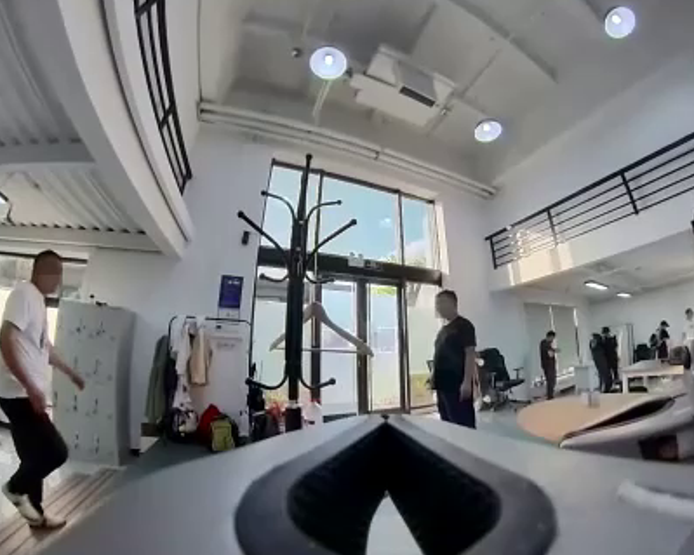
**Quick one: depth of the rack @ column 294, row 305?
Options: 0.78 m | 0.24 m | 0.13 m | 0.43 m**
0.78 m

**Of the point at column 186, row 343 and the point at column 256, row 93, which lies nearer to the camera?
Options: the point at column 186, row 343 | the point at column 256, row 93**
the point at column 186, row 343

**is the point at column 240, row 428 nearer to camera compared to the point at column 277, row 159
Options: Yes | No**
Yes

**From where the camera sits, does the point at column 479, row 197 lie nearer than the point at column 383, row 388?
Options: No | Yes**
No

**Along the viewing direction, how far away is the point at column 414, row 197?
Options: 1.52 m | 5.28 m | 0.82 m | 2.84 m**
5.28 m

